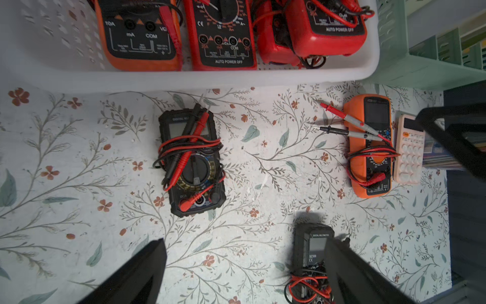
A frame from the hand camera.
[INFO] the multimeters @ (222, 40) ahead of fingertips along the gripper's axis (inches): 7
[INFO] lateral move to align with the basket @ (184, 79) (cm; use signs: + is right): -5
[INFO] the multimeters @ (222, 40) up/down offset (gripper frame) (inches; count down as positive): -4
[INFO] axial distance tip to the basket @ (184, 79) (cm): 8
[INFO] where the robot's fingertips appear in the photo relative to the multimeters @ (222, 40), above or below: below
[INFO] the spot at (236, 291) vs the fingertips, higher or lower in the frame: lower
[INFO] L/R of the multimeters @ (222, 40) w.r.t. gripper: left
